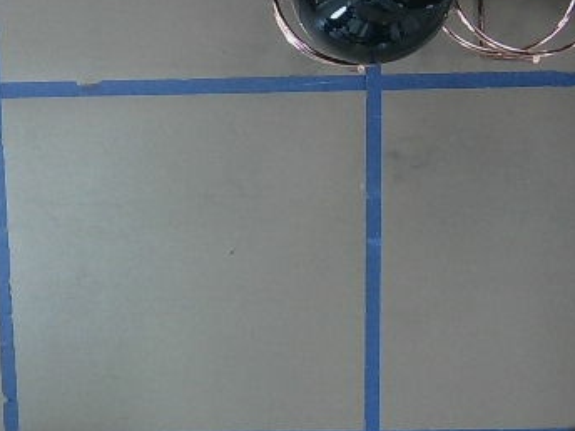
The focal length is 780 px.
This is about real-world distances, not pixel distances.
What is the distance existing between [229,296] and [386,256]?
106 mm

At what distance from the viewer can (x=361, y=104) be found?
493 mm

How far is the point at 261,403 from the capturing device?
530mm

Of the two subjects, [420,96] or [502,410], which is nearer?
[420,96]

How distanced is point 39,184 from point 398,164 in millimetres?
233

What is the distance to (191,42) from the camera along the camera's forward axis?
48.4cm

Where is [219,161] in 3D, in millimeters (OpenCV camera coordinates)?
(-44, -35, 499)

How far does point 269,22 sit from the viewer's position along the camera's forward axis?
0.48 meters

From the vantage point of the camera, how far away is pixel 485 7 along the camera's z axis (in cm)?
48.2

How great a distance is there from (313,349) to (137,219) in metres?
0.14

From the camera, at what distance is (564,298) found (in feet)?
1.70

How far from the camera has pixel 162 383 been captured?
0.53 m

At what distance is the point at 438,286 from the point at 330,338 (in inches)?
3.11

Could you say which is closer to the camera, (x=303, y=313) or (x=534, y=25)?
(x=534, y=25)

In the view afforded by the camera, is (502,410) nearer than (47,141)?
No

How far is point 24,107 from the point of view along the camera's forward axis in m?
0.49

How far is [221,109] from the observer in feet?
1.61

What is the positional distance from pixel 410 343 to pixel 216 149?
0.18 metres

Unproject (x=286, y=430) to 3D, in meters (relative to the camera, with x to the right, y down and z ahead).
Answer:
(-0.001, 0.144, 0.534)

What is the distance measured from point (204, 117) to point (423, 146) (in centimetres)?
14.1

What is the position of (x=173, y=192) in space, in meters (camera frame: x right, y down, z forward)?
(-0.074, -0.015, 0.503)
